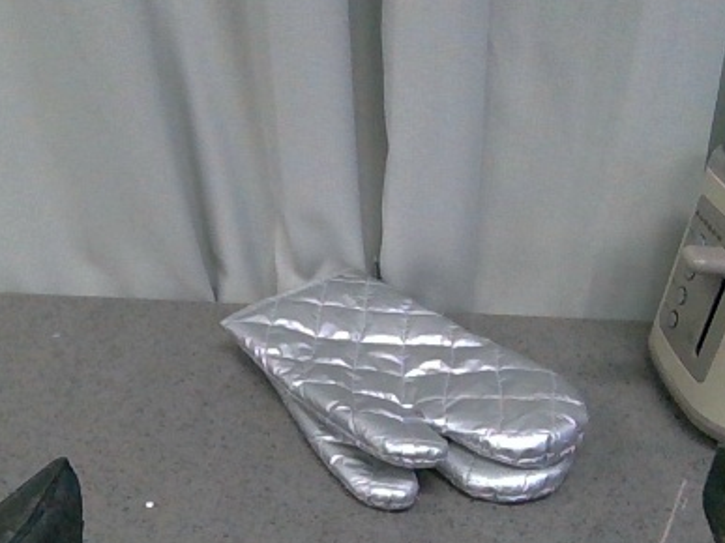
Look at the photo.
distance from the surface at (334,111) to the surface at (111,384) - 27.9 cm.
distance from the surface at (561,542) to the surface at (98,77) - 48.5 cm.
distance from the surface at (577,454) to the surface at (559,79) - 28.7 cm.
the surface at (160,349) z distance from camera - 62.1 cm.
camera range to the surface at (334,111) - 60.7 cm.
depth to the surface at (98,77) - 59.7 cm.
the surface at (111,384) range from camera - 57.2 cm.
far object the surface at (559,79) vs the surface at (561,542) - The surface at (559,79).
